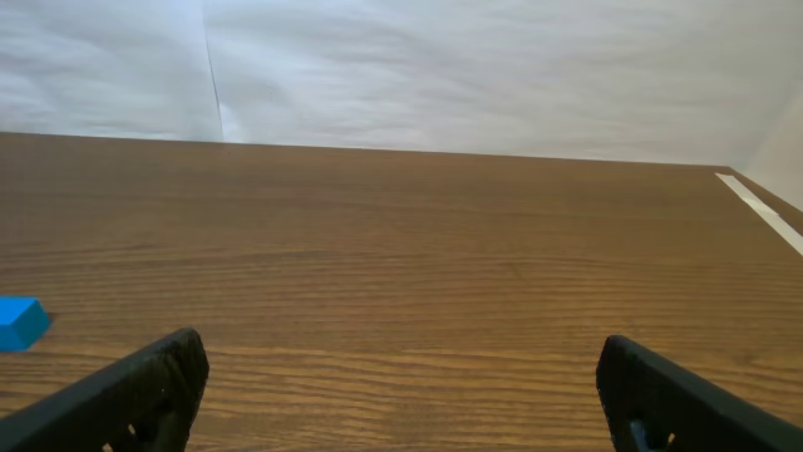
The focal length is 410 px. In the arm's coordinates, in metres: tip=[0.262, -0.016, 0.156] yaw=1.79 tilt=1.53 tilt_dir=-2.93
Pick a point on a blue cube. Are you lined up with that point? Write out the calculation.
Blue cube: pixel (19, 322)
Where the gripper would land if lowered vertically: below the image
Offset right in the image: about -0.258 m
Offset up in the image: about 0.134 m
Image right, in the arm's axes = (cos(yaw), sin(yaw)) = (cos(1.79), sin(1.79)) = (-0.217, 0.976)
Image up, in the arm's axes = (-sin(yaw), cos(yaw)) = (-0.976, -0.217)
Move = offset right * image right + offset up * image up = -0.258 * (-0.217, 0.976) + 0.134 * (-0.976, -0.217) = (-0.075, -0.281) m
Goal = tip + move = (0.262, -0.016) + (-0.075, -0.281) = (0.187, -0.297) m
Distance to move = sqrt((-0.075)^2 + (-0.281)^2) = 0.291 m
Lined up (within 0.02 m)? 0.291 >= 0.02, so no
